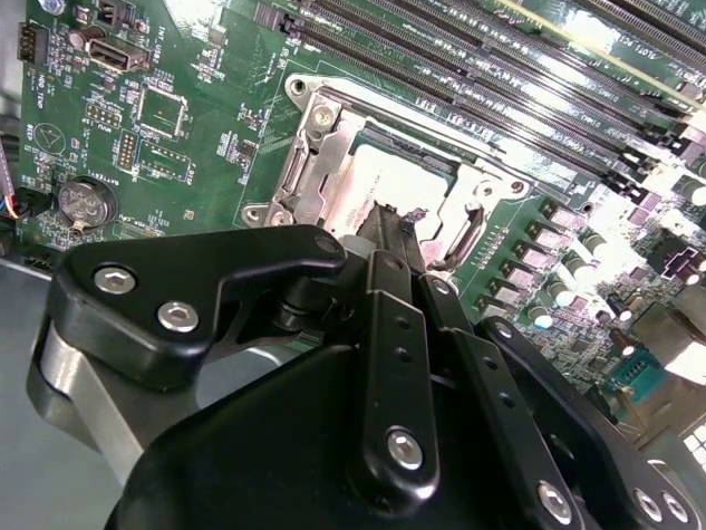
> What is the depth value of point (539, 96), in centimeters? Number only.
15.9
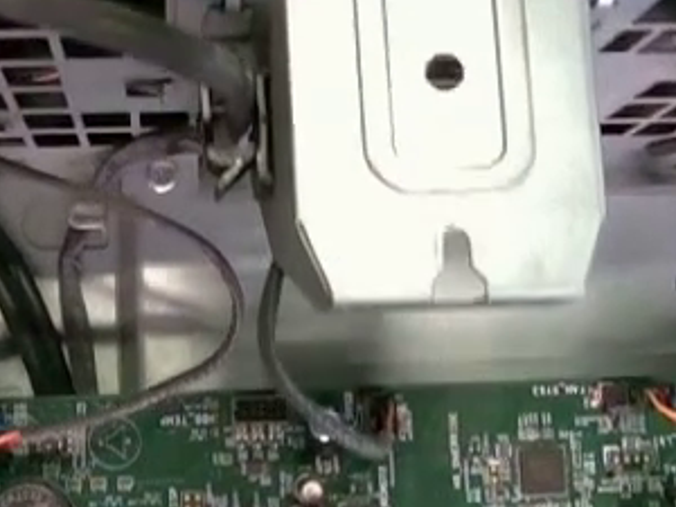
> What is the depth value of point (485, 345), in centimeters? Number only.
23.7
